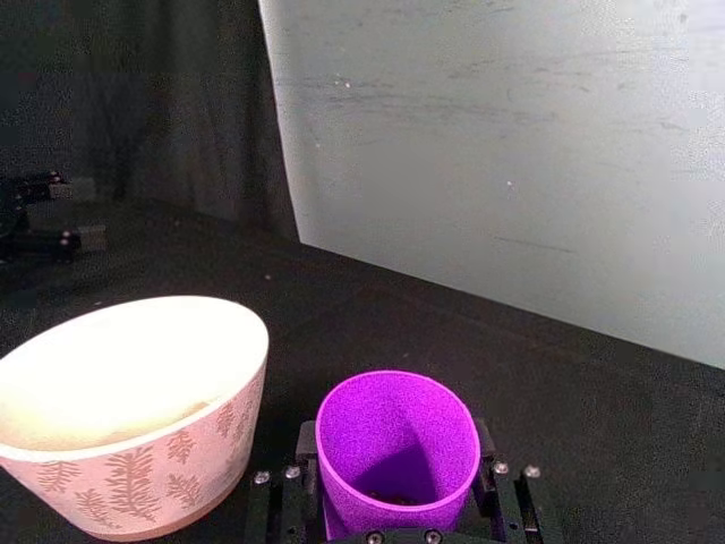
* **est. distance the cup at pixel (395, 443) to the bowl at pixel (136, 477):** 10.3 cm.
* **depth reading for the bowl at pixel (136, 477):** 17.4 cm.
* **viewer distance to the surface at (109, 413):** 26.2 cm.
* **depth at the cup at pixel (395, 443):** 16.5 cm.
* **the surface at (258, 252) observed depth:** 54.8 cm.
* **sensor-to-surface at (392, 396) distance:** 16.0 cm.
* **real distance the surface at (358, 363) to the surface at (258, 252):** 25.2 cm.
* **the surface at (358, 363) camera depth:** 35.1 cm.
